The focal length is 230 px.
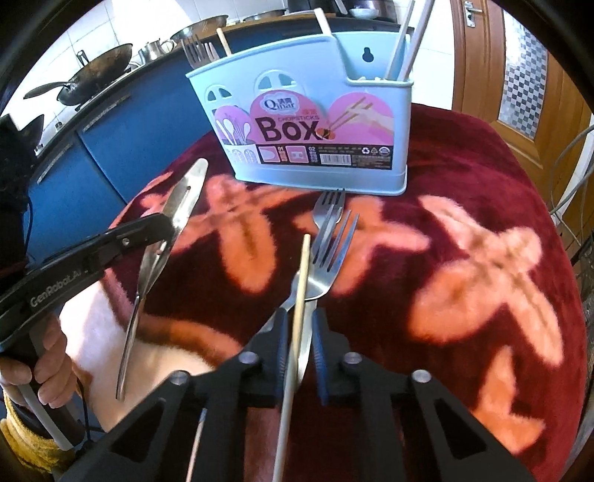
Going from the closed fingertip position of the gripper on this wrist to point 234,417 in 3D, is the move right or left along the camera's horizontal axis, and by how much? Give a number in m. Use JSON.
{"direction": "left", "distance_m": 0.018}

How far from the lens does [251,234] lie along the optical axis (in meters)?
0.181

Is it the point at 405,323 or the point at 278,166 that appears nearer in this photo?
the point at 405,323

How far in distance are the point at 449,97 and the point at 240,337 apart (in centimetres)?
159.0

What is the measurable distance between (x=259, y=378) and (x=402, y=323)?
0.087 meters

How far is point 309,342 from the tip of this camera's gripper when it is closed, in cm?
1.5

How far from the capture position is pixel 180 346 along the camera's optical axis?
134mm

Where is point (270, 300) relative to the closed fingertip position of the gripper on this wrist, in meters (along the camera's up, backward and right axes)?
(0.009, -0.014, -0.018)

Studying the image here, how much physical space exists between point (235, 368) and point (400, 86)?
18.1cm

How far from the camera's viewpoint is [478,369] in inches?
3.44

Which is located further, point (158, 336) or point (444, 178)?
point (444, 178)

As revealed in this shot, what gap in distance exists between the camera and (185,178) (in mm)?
148

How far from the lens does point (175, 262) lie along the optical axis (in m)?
0.180

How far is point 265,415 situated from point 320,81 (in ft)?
0.692

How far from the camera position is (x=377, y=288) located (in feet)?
0.437

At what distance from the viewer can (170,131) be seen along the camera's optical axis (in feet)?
1.638

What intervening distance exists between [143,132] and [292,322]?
0.646m

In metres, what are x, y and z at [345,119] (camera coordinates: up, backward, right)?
(0.102, -0.144, 0.035)

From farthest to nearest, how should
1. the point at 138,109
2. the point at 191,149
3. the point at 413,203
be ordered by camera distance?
the point at 138,109
the point at 191,149
the point at 413,203

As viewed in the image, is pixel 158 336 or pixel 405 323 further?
pixel 158 336

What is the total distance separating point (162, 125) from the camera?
47.1 cm

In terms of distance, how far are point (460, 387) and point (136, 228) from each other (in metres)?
0.208

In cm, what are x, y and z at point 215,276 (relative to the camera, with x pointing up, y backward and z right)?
(-1.4, -16.3, -6.2)

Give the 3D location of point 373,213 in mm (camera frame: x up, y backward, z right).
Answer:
(35, -170, 60)

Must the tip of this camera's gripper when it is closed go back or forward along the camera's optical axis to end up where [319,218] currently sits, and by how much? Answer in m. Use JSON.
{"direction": "forward", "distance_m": 0.045}

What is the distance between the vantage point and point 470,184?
0.179m

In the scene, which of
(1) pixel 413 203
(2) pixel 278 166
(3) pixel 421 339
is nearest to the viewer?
(3) pixel 421 339
